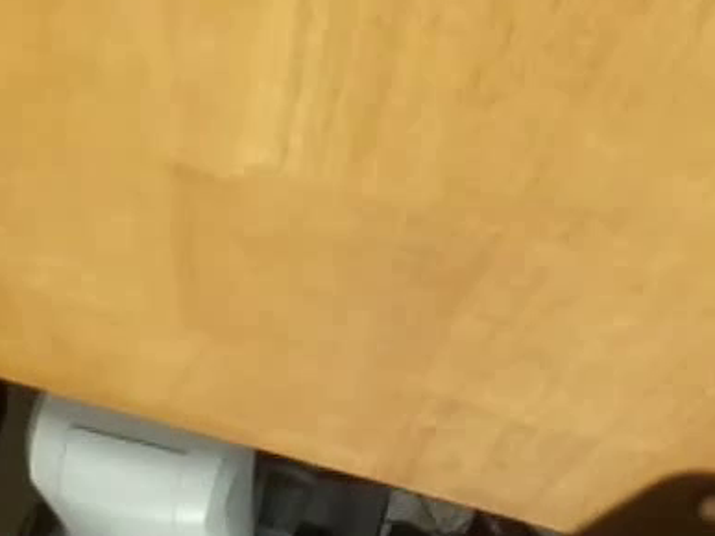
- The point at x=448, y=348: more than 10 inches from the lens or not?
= yes
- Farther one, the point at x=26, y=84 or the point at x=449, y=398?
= point at x=449, y=398
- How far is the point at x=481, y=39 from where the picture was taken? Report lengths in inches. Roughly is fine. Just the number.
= 12
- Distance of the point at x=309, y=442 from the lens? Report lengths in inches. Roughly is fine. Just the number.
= 25
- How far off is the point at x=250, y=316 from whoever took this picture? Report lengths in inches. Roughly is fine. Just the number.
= 20
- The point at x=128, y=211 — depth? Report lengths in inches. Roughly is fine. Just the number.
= 18
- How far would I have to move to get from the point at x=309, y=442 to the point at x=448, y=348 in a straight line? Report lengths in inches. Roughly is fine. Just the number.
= 7
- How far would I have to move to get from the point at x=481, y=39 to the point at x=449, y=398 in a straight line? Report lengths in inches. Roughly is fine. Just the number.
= 10
